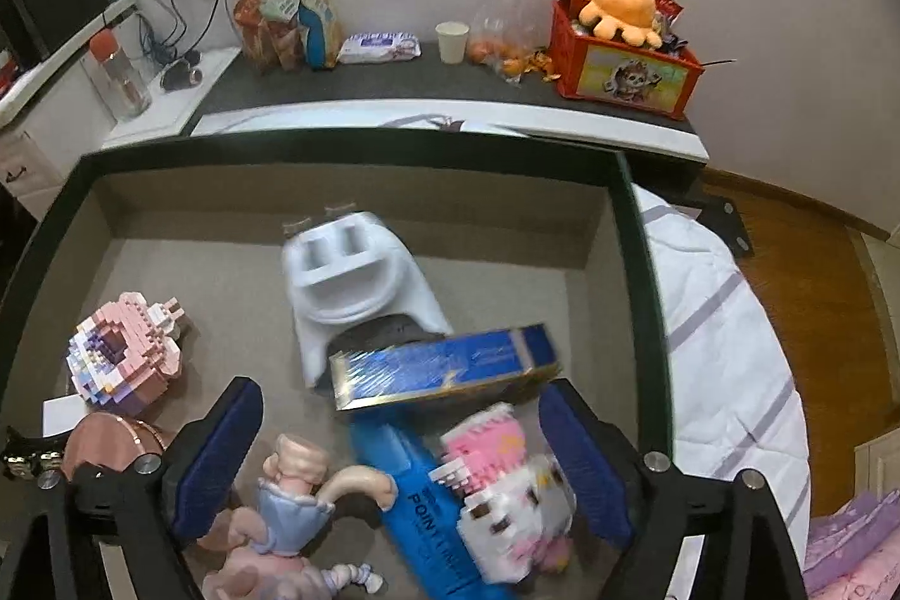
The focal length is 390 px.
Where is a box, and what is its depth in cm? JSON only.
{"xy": [491, 361], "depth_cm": 12.9}
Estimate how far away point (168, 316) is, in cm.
15.2
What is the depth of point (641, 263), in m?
0.111
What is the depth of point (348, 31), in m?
0.867
